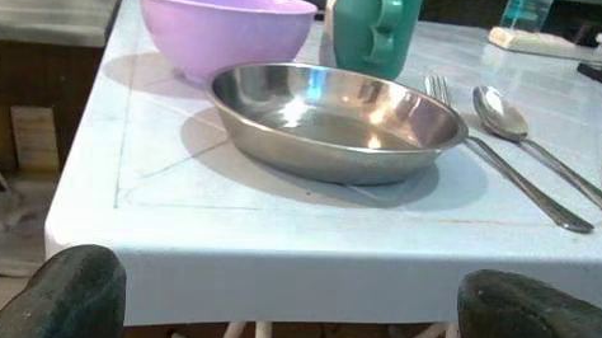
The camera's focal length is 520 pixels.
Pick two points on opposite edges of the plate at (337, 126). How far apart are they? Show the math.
Actual size ≈ 13.3 cm
Edges: (214, 106), (454, 146)
Apparent size = √((454 − 214)² + (146 − 106)²) = 243 px
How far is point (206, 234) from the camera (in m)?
0.232
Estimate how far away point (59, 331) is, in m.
0.069
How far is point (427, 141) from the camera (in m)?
0.332
